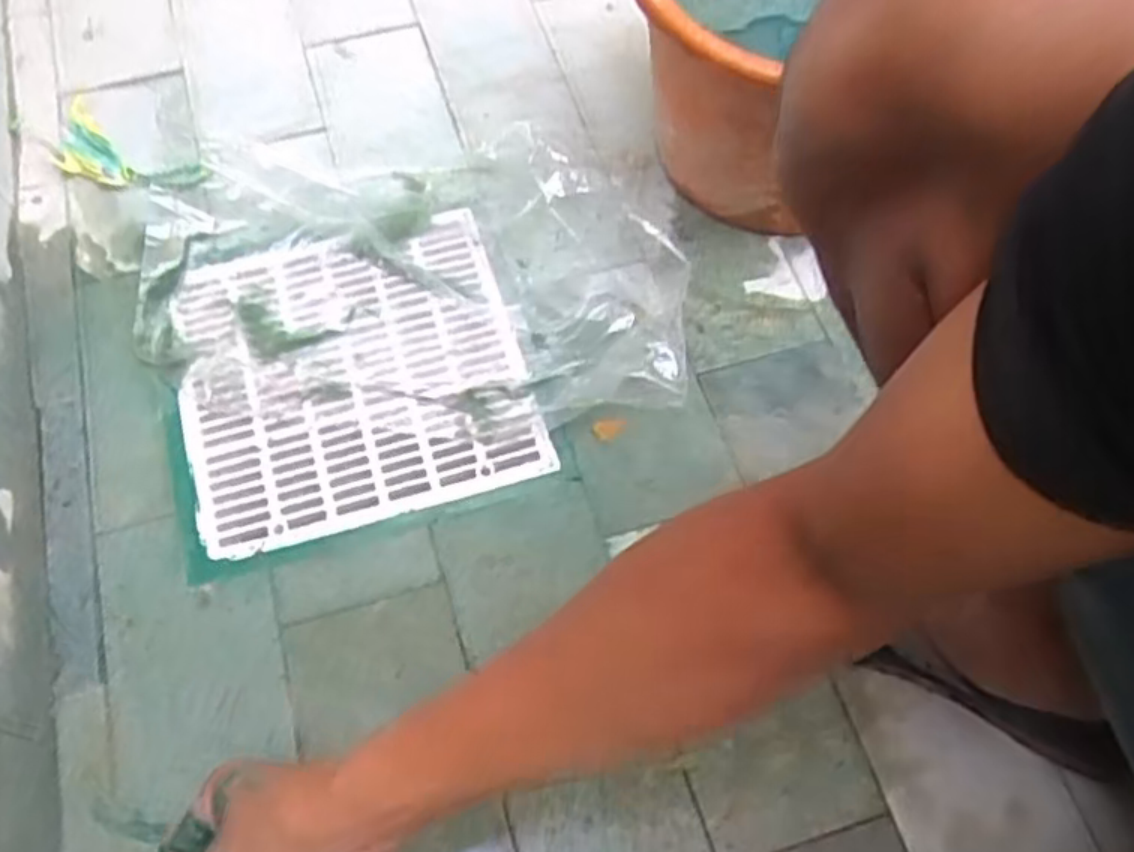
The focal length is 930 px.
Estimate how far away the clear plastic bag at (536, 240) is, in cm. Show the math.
Edges: (137, 300), (689, 272)
Real size ≈ 39.2 cm
Size in pixels = √((689 - 137)² + (300 - 272)²) = 553 px
Depth = focal length × real size / size in pixels = 930 × 39.2 / 553 = 65.9 cm
